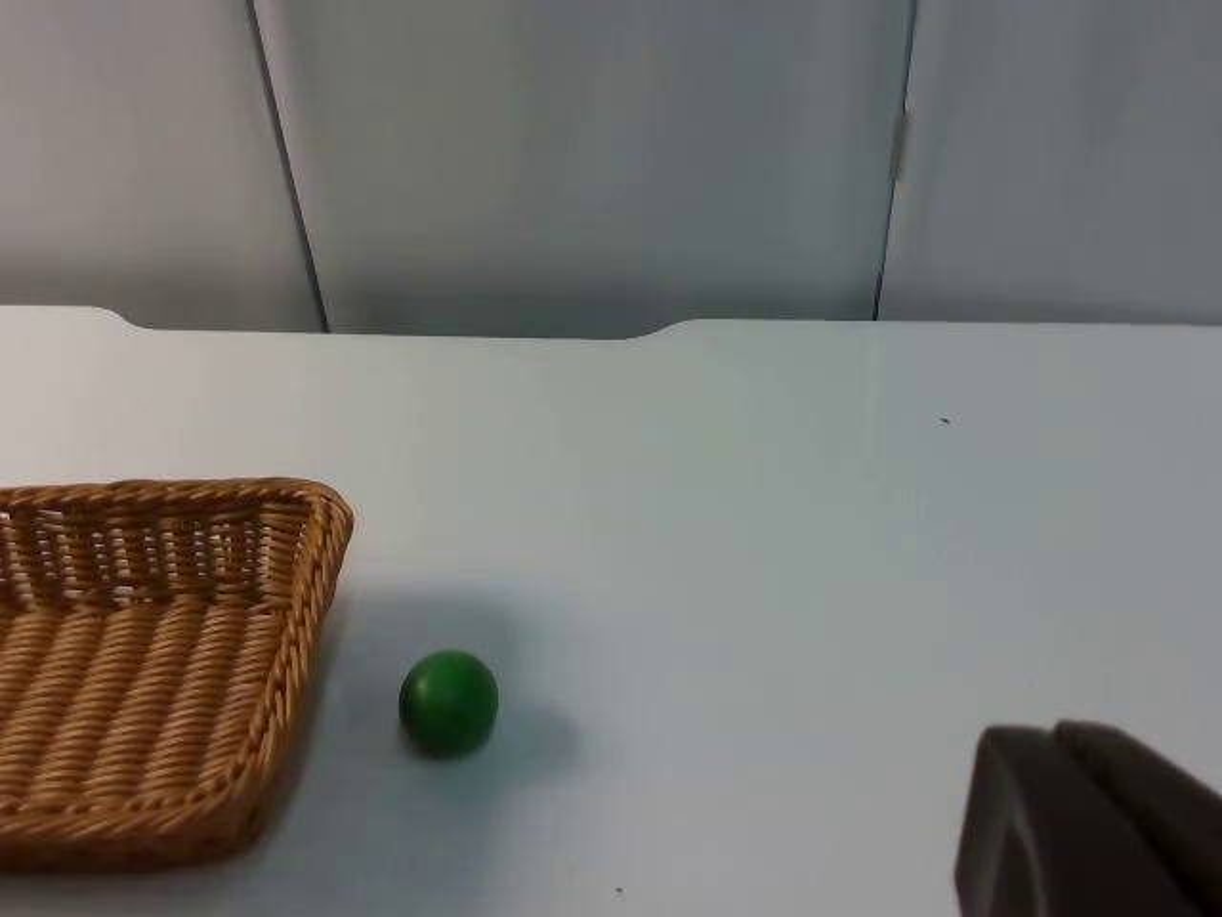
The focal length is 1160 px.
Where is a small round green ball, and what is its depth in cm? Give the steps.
Location: (451, 702)
Edge pixels: (449, 650), (449, 761)
Size in the image = 761 − 650 = 111 px
Real size ≈ 4.8 cm
Depth = focal length × real size / size in the image = 1160 × 4.8 / 111 = 50.2 cm
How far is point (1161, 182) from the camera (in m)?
0.745
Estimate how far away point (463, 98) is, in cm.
75.7
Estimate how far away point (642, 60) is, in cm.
72.9
